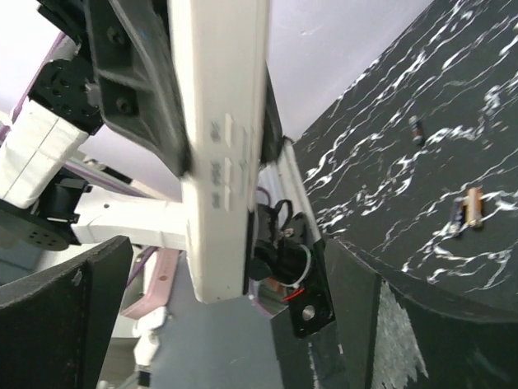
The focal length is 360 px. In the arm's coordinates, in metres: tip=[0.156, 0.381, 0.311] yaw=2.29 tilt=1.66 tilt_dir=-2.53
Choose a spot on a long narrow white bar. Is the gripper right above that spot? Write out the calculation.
Long narrow white bar: at (219, 28)
Going straight down, the gripper lands at: (226, 243)
Error right in the picture ≈ 0.063 m
Error up in the picture ≈ 0.007 m
Picture right, in the arm's axes = (cos(yaw), sin(yaw)) = (cos(2.29), sin(2.29)) = (-0.659, 0.752)
Picture up, in the arm's axes = (-sin(yaw), cos(yaw)) = (-0.752, -0.659)
Move = error right × picture right + error up × picture up = 0.063 × (-0.659, 0.752) + 0.007 × (-0.752, -0.659) = (-0.047, 0.043) m
New position = tip + move = (0.156, 0.381) + (-0.047, 0.043) = (0.109, 0.424) m
Length of the move = √((-0.047)² + 0.043²) = 0.064 m
Lined up (within 0.02 m)? 0.064 ≥ 0.02, so no
